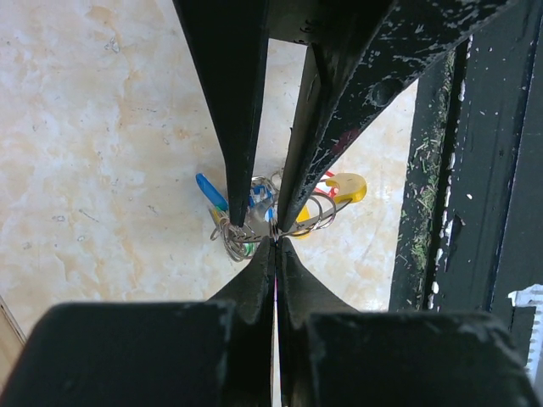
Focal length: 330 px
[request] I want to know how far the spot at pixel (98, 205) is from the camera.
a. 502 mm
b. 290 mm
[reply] b. 290 mm
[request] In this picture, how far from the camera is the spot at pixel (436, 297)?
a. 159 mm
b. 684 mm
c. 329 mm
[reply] c. 329 mm
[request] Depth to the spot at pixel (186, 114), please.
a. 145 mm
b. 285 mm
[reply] b. 285 mm
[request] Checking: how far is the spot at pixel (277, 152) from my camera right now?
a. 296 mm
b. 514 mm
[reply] a. 296 mm
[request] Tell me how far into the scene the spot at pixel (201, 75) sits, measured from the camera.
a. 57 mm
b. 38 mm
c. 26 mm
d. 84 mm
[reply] d. 84 mm
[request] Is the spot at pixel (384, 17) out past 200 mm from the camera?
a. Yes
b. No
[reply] b. No
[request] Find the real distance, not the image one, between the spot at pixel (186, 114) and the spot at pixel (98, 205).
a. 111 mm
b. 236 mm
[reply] a. 111 mm
